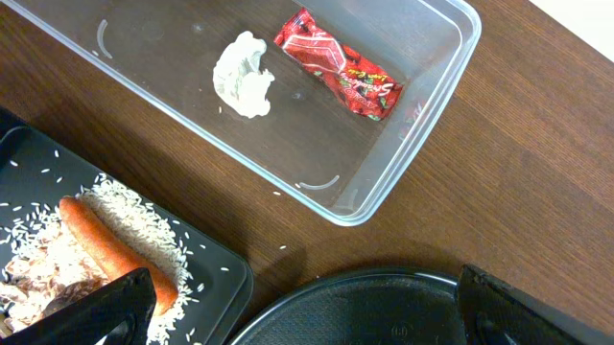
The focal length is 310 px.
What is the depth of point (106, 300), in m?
0.074
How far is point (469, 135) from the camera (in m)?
0.319
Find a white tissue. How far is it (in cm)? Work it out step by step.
Pixel: (242, 82)
Edge pixels: (234, 42), (253, 117)
Size in pixels = sqrt((253 - 234)^2 + (117 - 42)^2) = 77 px
Physical size ≈ 7.4 cm
Depth = focal length * physical size / size in pixels = 310 * 7.4 / 77 = 29.8 cm
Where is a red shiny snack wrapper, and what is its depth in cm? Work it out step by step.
Pixel: (366, 89)
Edge pixels: (285, 24), (392, 109)
Size in pixels = sqrt((392 - 285)^2 + (109 - 24)^2) = 137 px
Physical size ≈ 13.4 cm
Depth = focal length * physical size / size in pixels = 310 * 13.4 / 137 = 30.3 cm
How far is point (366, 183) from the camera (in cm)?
23.6
